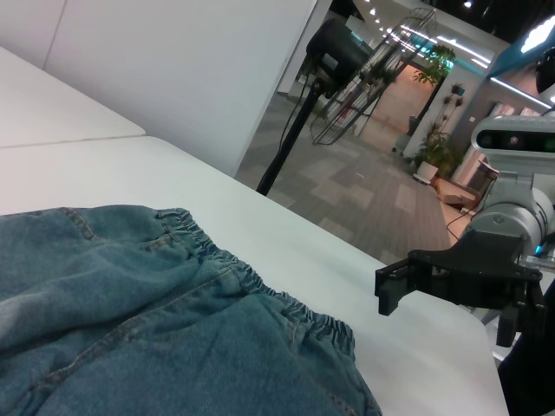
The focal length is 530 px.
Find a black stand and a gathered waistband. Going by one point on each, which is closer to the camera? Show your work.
Black stand: pixel (318, 86), depth ≈ 121.0 cm
Gathered waistband: pixel (178, 221), depth ≈ 51.5 cm
Compare the depths: 51.5 < 121.0
Closer: gathered waistband
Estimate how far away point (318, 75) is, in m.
1.184
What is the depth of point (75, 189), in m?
0.545
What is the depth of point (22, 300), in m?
0.291
